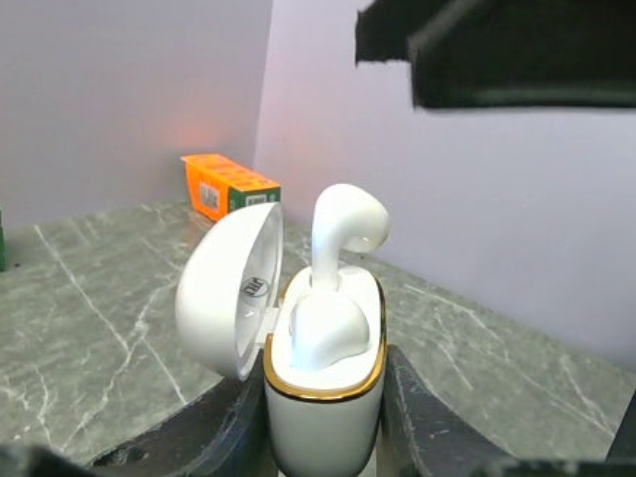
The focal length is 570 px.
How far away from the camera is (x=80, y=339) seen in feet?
1.79

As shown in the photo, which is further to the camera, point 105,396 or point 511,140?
point 511,140

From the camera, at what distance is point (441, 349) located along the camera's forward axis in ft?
2.06

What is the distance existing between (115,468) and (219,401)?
1.27 inches

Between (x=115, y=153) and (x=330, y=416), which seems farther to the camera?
(x=115, y=153)

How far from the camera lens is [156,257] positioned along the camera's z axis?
72.8 centimetres

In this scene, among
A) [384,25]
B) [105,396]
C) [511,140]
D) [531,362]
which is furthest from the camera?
[511,140]

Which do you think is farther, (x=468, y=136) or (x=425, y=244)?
(x=425, y=244)

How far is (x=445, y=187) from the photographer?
31.35 inches

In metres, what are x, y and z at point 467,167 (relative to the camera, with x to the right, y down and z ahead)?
(0.203, -0.096, 0.770)

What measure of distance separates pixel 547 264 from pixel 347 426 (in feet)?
2.25

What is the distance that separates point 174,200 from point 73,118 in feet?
0.66

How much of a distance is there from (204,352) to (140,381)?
0.43 metres

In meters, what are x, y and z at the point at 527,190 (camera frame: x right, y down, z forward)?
(0.270, -0.062, 0.726)

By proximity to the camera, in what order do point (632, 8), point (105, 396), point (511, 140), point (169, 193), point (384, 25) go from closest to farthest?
point (632, 8) → point (384, 25) → point (105, 396) → point (511, 140) → point (169, 193)

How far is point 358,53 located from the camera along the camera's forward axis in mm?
200

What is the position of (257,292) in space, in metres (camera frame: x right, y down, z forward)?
(-0.013, 0.012, 0.125)

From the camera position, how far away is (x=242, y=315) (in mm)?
116

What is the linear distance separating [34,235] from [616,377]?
0.72m

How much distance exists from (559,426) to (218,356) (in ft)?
1.69

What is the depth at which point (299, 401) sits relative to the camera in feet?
0.35

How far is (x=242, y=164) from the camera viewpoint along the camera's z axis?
0.99 metres

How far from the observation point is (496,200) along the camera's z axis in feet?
2.48
